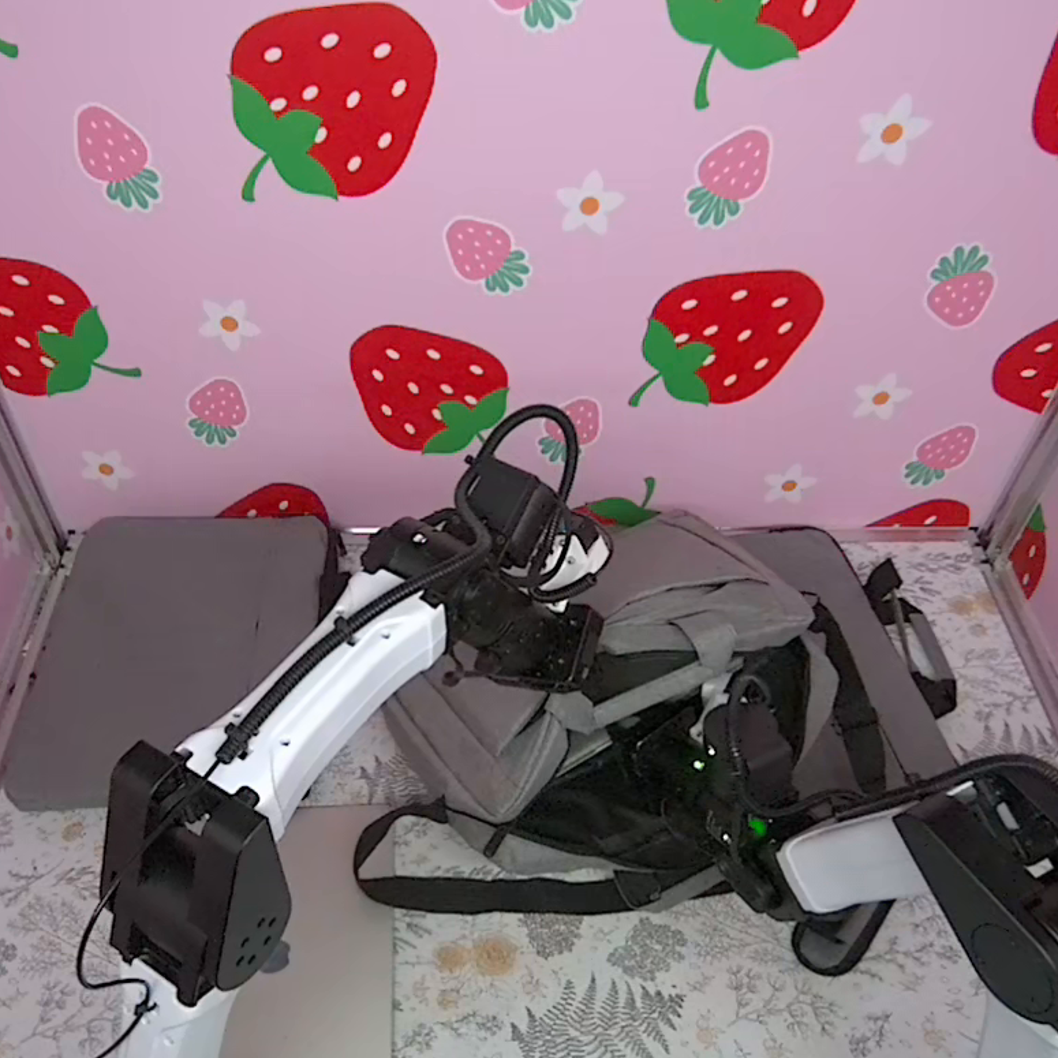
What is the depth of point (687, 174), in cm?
93.4
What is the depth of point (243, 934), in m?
0.539
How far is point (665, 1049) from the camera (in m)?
0.855
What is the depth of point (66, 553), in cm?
125.4
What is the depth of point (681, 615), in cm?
84.5
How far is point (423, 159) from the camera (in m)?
0.923
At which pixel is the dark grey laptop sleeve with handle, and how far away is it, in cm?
(868, 716), 94.7 cm
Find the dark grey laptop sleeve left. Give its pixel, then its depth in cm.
(157, 620), 120.1 cm
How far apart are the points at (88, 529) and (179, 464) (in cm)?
15.7
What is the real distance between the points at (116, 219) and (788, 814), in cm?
81.8
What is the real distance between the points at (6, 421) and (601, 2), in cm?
74.7
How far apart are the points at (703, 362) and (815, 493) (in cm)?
25.1
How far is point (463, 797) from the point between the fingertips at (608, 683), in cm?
16.2
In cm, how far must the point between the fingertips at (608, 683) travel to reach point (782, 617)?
16.3
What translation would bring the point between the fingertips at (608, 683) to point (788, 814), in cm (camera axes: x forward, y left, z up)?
-6.5, -13.4, -10.0
